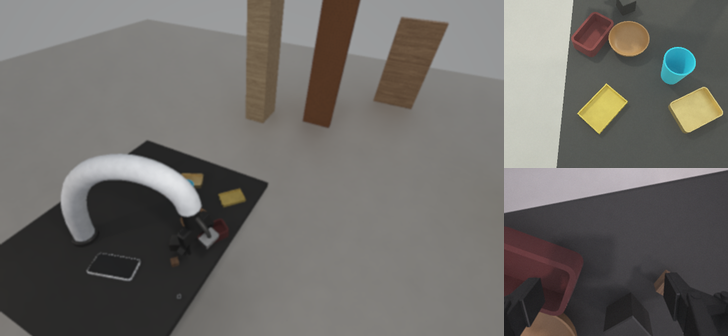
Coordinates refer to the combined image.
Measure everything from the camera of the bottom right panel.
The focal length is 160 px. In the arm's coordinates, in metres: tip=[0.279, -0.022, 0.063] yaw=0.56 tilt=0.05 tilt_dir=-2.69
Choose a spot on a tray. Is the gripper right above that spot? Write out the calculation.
Tray: pixel (515, 268)
Spot straight below the gripper: (612, 242)
Error right in the image: about -0.123 m
Error up in the image: about -0.033 m
Image right, in the arm's axes = (cos(yaw), sin(yaw)) = (cos(0.56), sin(0.56)) = (0.847, 0.531)
Image up, in the arm's axes = (-sin(yaw), cos(yaw)) = (-0.531, 0.847)
Move = error right * image right + error up * image up = -0.123 * (0.847, 0.531) + (-0.033) * (-0.531, 0.847) = (-0.087, -0.093) m
Goal = tip + move = (0.279, -0.022) + (-0.087, -0.093) = (0.192, -0.115) m
Length of the move = sqrt((-0.087)^2 + (-0.093)^2) = 0.127 m
Lined up (within 0.02 m)? 0.127 >= 0.02, so no
